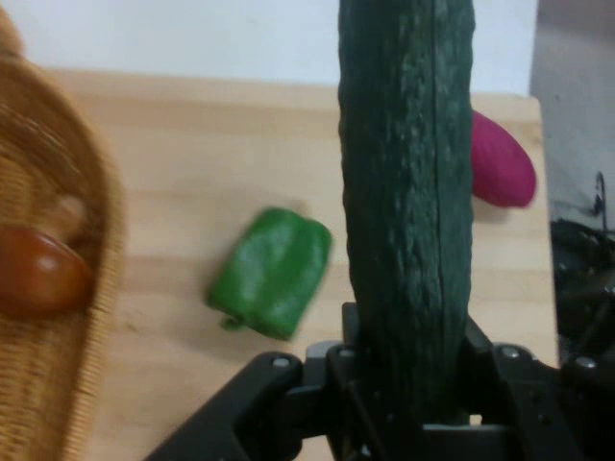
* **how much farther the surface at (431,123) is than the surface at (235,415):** 2.2 cm.
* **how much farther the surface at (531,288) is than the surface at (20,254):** 10.7 cm.
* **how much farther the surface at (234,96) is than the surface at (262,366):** 30.3 cm.
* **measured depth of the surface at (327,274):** 41.8 cm.
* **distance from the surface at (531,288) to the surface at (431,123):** 33.8 cm.
